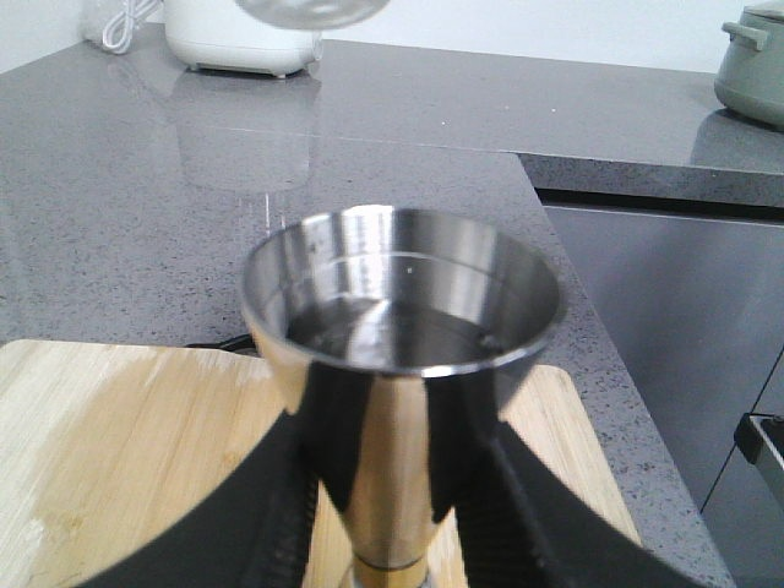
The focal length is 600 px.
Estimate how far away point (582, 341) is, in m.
0.366
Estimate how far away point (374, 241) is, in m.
0.110
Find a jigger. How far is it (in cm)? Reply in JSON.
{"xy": [401, 321], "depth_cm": 11.4}
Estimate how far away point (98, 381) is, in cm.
27.4
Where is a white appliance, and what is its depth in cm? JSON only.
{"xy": [211, 33], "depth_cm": 80.6}
